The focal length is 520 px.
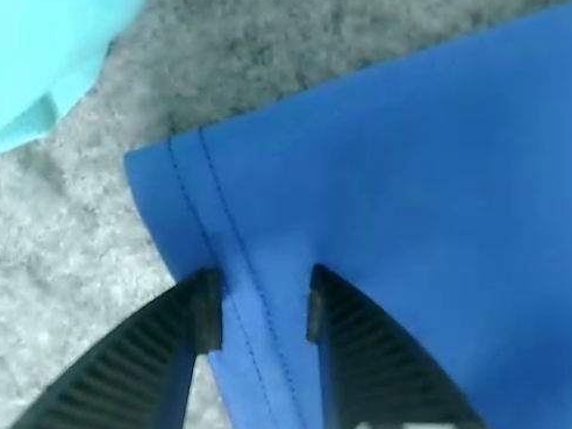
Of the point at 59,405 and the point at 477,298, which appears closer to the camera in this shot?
the point at 59,405

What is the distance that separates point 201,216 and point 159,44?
0.04m

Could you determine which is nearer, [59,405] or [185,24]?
[59,405]

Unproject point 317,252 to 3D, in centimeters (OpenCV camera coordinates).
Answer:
(0.7, 0.9, 12.5)

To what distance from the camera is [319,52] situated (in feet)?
0.38

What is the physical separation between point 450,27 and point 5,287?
0.406 ft

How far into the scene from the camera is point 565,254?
12.7 centimetres

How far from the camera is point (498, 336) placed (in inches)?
5.21

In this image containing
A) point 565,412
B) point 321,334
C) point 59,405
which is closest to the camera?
point 59,405

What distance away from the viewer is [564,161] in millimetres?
120

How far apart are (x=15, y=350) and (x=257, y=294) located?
0.222 ft

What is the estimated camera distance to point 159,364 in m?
0.10

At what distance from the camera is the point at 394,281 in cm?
12.8

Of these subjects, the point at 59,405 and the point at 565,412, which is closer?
the point at 59,405

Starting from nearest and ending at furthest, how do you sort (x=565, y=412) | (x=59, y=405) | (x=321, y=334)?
1. (x=59, y=405)
2. (x=321, y=334)
3. (x=565, y=412)

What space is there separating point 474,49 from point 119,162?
8.4 centimetres

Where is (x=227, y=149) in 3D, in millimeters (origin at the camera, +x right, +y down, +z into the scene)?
(-13, -15, 116)

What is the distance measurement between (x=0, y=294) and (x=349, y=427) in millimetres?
96

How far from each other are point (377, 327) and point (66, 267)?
3.06 inches

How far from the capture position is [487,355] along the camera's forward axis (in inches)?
5.26

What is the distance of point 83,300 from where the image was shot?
0.437 ft

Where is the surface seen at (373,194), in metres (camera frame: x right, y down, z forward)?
(0.020, -0.005, 0.122)

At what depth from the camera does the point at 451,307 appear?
0.427 feet
